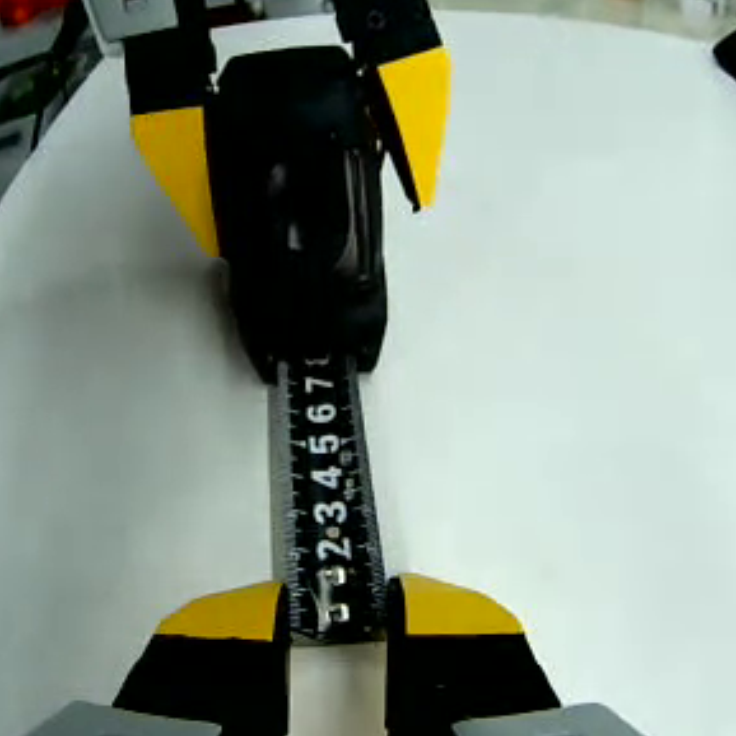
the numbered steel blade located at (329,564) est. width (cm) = 2.5
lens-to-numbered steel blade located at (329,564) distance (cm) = 12.0
